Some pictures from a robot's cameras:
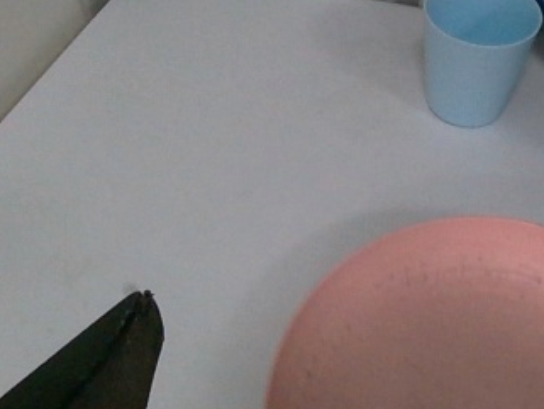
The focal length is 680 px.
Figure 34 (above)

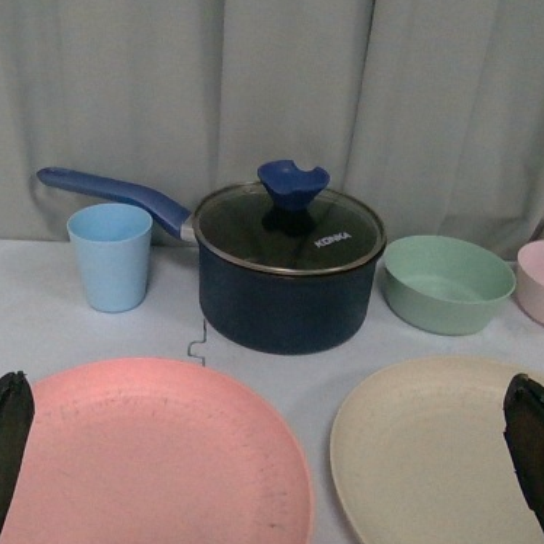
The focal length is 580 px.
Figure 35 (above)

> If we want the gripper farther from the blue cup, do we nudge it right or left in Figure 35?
right
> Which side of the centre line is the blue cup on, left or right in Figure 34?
right
